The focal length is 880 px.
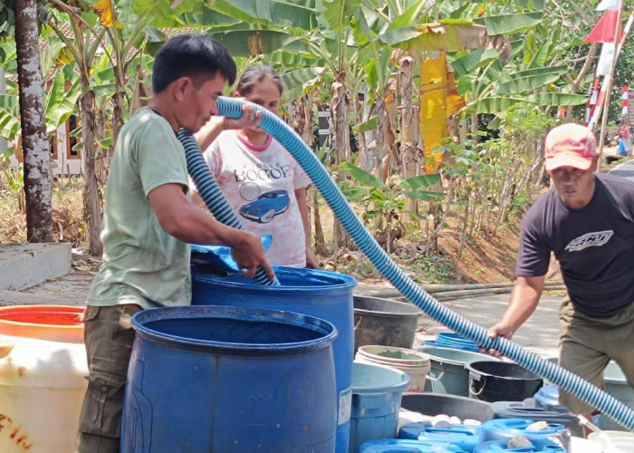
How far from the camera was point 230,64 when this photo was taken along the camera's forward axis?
2846 millimetres

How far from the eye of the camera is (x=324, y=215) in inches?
611

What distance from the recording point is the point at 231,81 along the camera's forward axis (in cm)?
293

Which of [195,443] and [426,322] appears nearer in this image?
[195,443]

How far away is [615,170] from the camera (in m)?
31.5

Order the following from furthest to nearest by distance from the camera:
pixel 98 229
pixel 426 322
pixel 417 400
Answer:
1. pixel 98 229
2. pixel 426 322
3. pixel 417 400

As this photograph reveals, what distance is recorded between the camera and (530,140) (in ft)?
46.9

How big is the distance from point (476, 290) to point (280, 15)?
3.98 m

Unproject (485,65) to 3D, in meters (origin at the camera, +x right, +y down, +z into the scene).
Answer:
(2.94, -2.79, 15.32)

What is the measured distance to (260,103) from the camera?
13.9ft

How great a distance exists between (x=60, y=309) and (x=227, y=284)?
1.03 m

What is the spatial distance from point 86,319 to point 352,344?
3.23 feet

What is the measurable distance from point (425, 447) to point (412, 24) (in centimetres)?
868

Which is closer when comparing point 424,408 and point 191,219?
point 191,219

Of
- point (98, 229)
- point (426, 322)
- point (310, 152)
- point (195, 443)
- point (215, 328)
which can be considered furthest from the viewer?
point (98, 229)

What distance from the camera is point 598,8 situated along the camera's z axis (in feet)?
41.0

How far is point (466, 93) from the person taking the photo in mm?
15305

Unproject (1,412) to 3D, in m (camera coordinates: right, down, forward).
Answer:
(-1.07, 0.63, 3.00)

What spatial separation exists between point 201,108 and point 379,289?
7142mm

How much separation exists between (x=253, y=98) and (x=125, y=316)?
1.72m

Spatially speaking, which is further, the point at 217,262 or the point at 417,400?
the point at 417,400

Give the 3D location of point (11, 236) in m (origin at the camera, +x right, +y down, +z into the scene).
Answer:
(-4.01, 0.14, 11.57)

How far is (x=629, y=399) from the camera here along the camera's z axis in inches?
206
